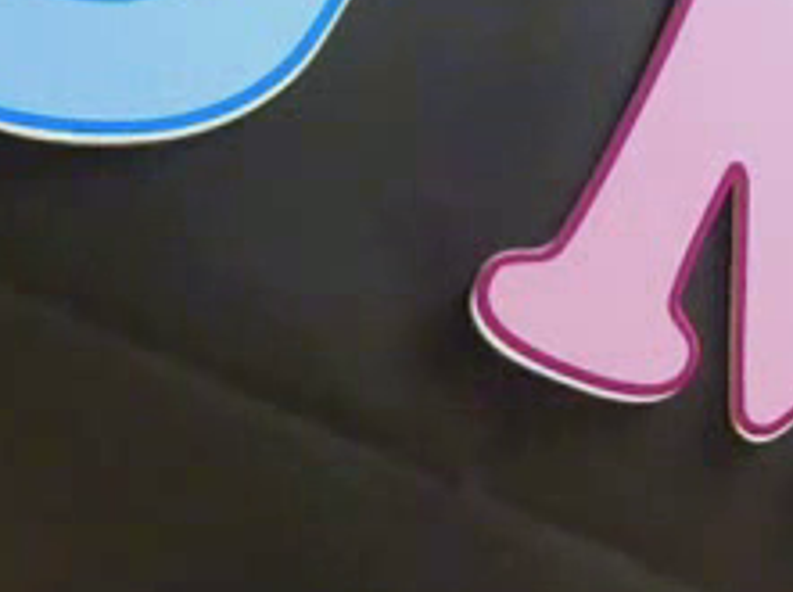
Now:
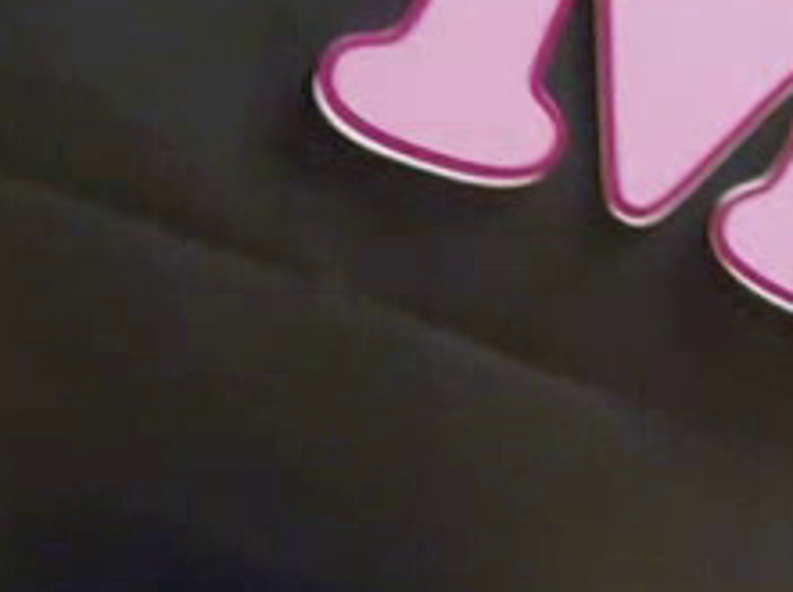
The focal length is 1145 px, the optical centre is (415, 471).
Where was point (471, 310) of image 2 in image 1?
[596, 514]
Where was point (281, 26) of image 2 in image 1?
[440, 234]
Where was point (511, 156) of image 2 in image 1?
[648, 373]
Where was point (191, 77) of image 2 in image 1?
[349, 274]
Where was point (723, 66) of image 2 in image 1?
out of view
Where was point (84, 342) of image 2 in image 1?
[233, 519]
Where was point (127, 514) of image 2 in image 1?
out of view
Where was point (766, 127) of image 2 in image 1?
out of view
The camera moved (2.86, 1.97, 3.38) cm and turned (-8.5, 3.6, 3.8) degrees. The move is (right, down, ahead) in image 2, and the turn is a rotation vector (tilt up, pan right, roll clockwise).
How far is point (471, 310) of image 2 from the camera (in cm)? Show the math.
In image 1: (596, 514)
Lens distortion: too large to triangulate
Depth by eye ~ 53.7 cm
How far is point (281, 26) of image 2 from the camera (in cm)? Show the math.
In image 1: (440, 234)
Lens distortion: too large to triangulate
Depth by eye ~ 47.1 cm
